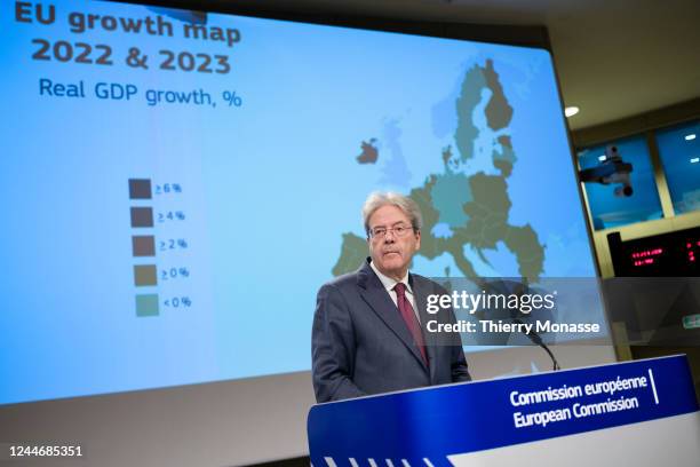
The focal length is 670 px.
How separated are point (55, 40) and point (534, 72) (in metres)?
2.76

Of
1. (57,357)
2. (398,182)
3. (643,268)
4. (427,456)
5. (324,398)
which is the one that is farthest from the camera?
(643,268)

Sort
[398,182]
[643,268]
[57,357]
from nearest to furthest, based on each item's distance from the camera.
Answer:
[57,357] → [398,182] → [643,268]

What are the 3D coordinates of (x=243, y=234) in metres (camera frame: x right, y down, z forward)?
(-0.51, 0.00, 3.20)

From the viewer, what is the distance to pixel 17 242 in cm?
280

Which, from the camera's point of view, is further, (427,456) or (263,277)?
(263,277)

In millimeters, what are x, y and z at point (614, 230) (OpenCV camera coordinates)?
(2729, -29, 6938)

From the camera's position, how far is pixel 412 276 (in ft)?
5.77

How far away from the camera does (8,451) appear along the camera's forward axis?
8.82ft

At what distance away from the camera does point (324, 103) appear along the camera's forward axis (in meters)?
3.53

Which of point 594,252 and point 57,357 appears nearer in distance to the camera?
point 57,357

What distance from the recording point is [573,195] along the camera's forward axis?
408 cm

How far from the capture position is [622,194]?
233 inches

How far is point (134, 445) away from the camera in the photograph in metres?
2.82

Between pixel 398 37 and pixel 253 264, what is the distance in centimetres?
163

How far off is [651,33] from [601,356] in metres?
2.61

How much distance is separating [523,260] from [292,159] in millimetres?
1415

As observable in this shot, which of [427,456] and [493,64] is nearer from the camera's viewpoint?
[427,456]

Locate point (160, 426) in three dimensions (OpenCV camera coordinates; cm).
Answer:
(-81, 82, 287)

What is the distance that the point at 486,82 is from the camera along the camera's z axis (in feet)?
13.1

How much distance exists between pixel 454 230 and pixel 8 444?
92.3 inches

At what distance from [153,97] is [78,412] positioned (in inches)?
56.4

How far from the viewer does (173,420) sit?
289cm
